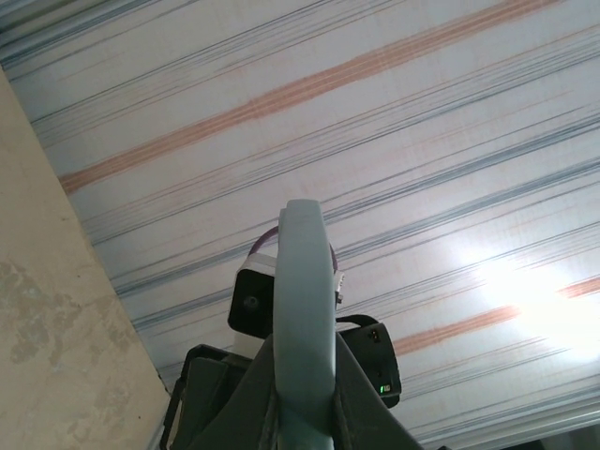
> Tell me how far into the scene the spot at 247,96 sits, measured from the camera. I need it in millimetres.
624 mm.
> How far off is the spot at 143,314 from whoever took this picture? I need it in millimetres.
718 mm.
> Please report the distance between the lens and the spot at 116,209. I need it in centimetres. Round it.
67 cm.
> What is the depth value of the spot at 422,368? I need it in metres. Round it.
0.74 m.
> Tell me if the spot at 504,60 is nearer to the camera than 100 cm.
Yep.
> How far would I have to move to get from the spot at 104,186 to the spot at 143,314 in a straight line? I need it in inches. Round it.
10 in.
